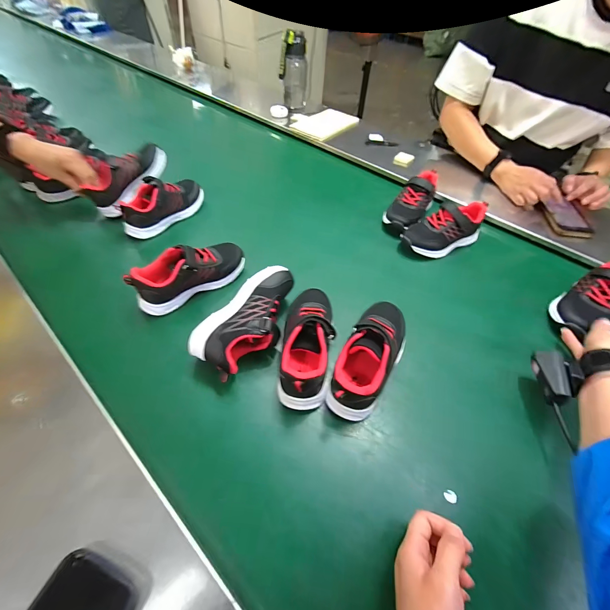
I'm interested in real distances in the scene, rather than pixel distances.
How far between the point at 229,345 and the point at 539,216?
0.767 meters

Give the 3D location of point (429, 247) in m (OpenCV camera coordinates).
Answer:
(0.239, -0.110, 0.562)

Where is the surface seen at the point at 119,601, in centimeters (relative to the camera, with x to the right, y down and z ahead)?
(-16.0, 25.6, 25.2)

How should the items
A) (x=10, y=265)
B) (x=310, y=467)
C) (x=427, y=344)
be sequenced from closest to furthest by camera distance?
(x=310, y=467), (x=427, y=344), (x=10, y=265)

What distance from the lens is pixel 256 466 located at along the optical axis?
0.356 m

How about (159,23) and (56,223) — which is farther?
(159,23)

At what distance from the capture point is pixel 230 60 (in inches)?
79.16

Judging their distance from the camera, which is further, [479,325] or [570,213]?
[570,213]

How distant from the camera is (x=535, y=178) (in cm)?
64.3

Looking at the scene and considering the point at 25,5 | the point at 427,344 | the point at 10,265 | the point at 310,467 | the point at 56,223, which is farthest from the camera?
the point at 25,5

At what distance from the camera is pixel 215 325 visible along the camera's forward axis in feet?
1.302

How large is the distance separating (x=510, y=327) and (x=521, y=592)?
0.351 m

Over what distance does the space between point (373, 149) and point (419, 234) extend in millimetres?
452

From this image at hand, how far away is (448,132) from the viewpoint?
80.5 cm

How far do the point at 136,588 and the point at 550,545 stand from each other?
16.34 inches

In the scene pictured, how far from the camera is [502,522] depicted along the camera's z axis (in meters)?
0.334

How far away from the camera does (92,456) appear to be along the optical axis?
327 millimetres

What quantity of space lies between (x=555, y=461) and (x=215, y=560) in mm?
409

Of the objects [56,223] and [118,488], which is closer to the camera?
[118,488]

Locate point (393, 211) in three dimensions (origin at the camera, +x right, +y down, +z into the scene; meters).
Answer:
(0.193, -0.205, 0.638)

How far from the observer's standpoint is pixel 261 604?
27.7cm

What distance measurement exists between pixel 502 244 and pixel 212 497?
27.84 inches

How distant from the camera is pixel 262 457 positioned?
36.3cm
